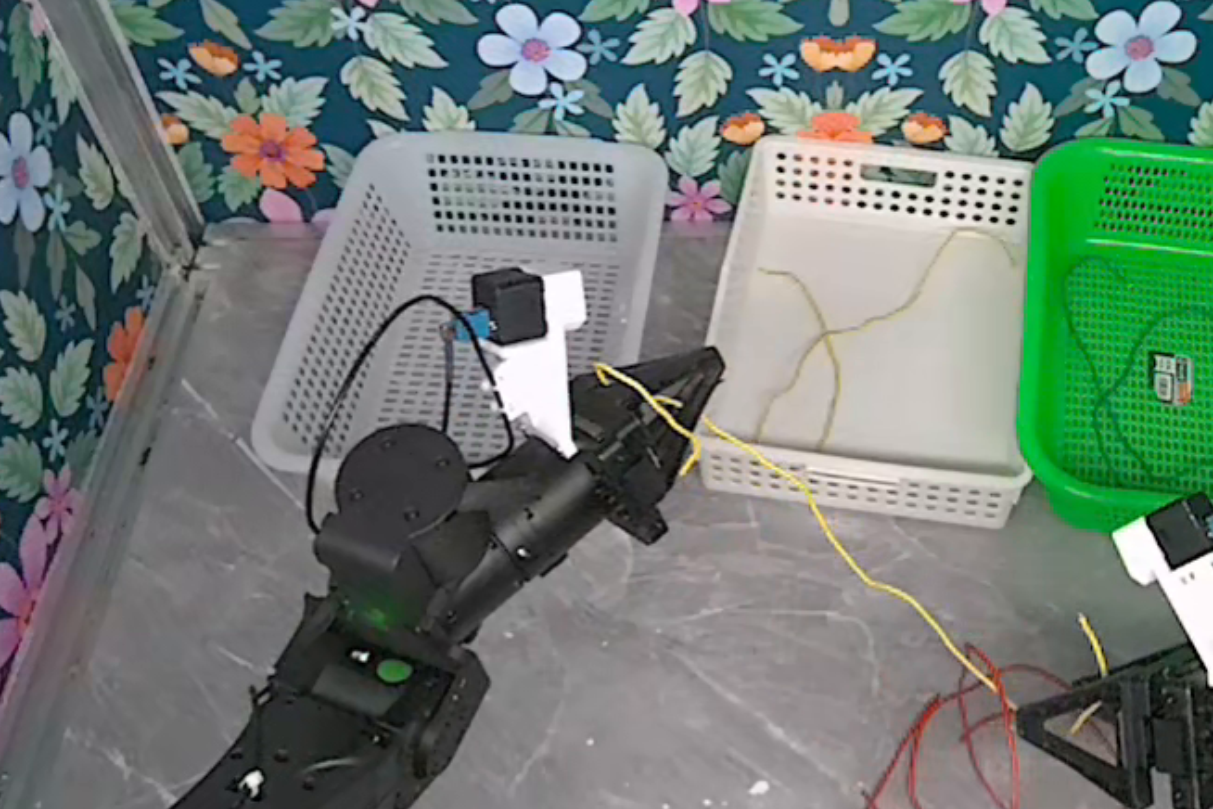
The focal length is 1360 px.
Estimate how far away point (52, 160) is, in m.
1.072
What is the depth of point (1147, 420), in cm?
109.1
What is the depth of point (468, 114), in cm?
116.3
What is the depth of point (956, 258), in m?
1.181
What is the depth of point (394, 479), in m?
0.586
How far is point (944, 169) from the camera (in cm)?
117.6
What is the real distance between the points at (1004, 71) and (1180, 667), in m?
0.603
